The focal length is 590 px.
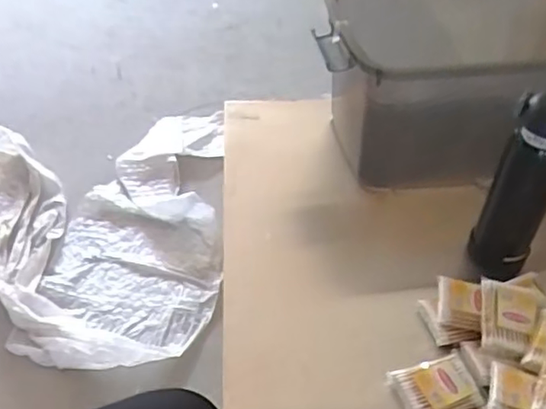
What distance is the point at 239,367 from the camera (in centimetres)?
59.5

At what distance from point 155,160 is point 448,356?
102.7cm

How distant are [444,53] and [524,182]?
1.374 feet

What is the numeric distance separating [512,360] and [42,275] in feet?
3.078

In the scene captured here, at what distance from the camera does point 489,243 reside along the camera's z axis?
70.5cm

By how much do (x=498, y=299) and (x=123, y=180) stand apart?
1.074 m

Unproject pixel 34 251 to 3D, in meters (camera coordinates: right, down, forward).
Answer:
(-0.507, 0.101, 1.248)

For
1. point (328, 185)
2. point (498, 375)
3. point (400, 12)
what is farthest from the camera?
point (328, 185)

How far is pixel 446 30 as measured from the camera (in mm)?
964

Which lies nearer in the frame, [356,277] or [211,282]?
[356,277]

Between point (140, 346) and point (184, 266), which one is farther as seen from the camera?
point (184, 266)

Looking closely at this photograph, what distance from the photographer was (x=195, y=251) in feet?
4.340

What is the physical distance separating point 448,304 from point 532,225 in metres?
0.147

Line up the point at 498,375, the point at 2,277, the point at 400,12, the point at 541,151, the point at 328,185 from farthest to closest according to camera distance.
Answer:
the point at 2,277 > the point at 328,185 > the point at 400,12 > the point at 541,151 > the point at 498,375

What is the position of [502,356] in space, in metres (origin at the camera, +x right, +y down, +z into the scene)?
(0.221, 0.146, 0.578)

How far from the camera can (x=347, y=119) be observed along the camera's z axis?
943mm

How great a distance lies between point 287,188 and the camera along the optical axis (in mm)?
1026

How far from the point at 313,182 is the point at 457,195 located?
0.891ft

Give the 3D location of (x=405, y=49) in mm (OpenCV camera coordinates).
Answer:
(218, -255, 984)

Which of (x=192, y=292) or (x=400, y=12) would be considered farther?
(x=192, y=292)

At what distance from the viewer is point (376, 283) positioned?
930mm

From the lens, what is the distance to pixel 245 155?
877 mm

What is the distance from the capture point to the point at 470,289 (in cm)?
62.8
